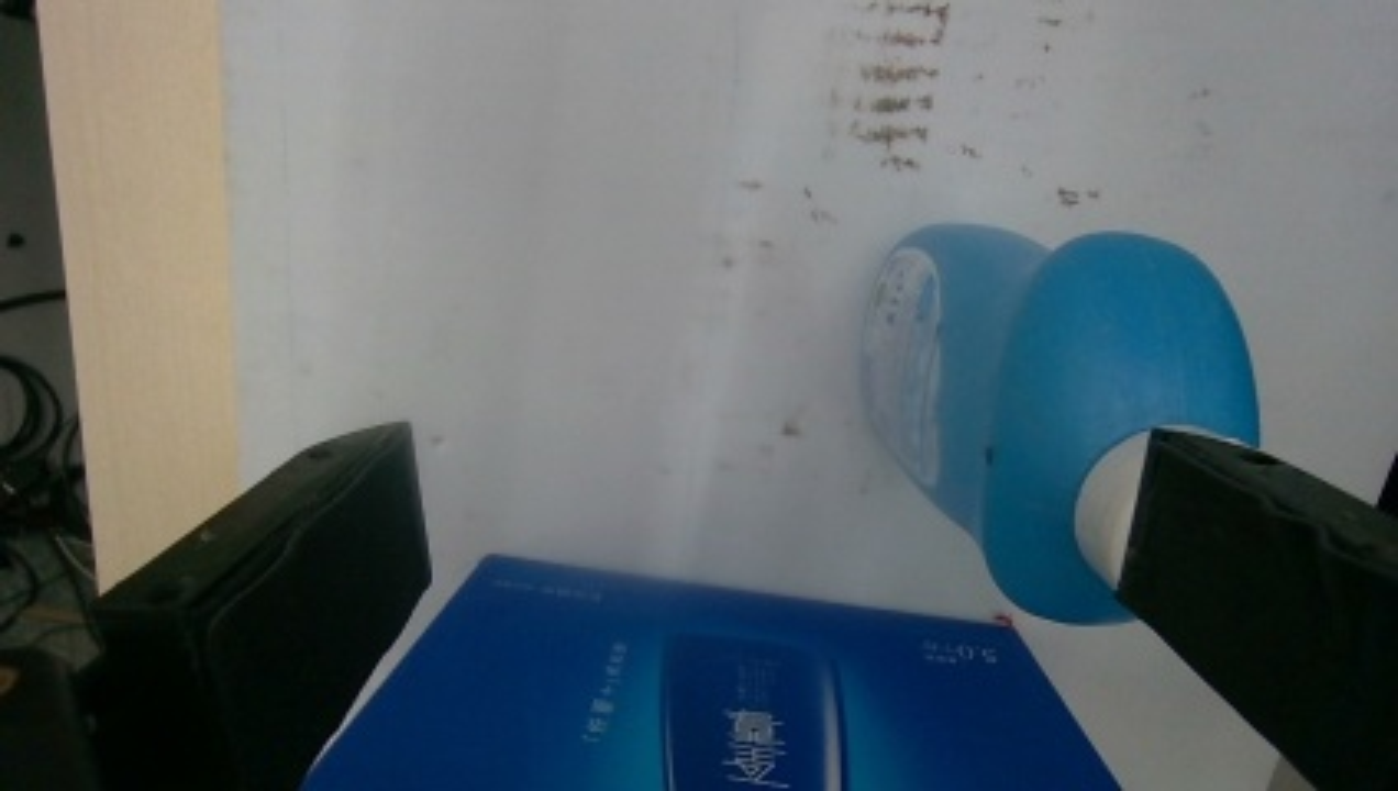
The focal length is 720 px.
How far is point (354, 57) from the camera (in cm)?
28.1
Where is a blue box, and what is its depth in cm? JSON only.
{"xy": [585, 680], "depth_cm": 24.9}
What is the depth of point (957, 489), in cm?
17.6
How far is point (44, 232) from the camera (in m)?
1.014
